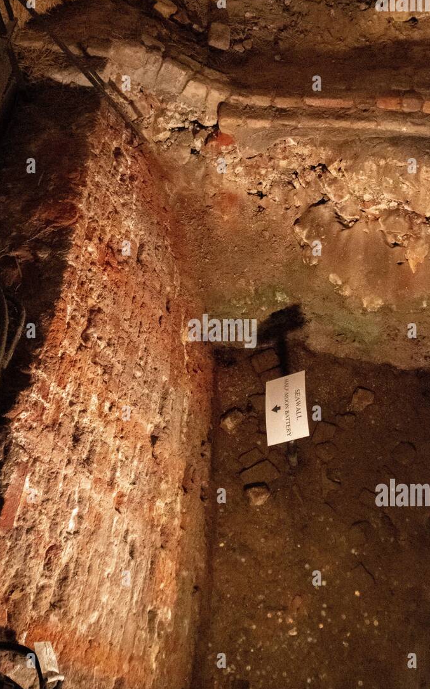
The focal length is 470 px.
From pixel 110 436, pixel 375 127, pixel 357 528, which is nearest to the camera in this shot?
pixel 110 436

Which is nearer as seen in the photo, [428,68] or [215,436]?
[428,68]

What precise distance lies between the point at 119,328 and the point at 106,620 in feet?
5.18

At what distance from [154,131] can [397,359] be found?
2.77 m

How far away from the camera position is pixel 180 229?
381cm

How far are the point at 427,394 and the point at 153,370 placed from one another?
255 centimetres

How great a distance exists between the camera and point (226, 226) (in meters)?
3.83

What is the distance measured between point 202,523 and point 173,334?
5.02 ft

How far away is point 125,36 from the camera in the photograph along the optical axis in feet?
9.80

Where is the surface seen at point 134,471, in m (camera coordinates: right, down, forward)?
(-0.49, 0.77, 2.81)

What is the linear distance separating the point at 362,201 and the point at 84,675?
133 inches

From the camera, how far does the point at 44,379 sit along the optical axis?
206 cm

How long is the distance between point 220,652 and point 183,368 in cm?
214

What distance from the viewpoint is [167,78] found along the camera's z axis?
120 inches

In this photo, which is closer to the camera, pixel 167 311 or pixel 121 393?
pixel 121 393

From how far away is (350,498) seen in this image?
12.5 feet

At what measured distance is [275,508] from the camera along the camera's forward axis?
12.5 feet

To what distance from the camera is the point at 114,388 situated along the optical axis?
2.62 m

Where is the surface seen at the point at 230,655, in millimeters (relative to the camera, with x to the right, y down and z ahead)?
(117, 2301, 3369)

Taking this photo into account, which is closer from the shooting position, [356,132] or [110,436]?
[110,436]

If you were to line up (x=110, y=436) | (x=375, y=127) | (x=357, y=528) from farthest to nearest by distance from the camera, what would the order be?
(x=357, y=528) > (x=375, y=127) > (x=110, y=436)

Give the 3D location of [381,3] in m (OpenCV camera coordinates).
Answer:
(1.19, -2.44, 3.42)

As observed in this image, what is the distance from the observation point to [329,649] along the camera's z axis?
334 centimetres
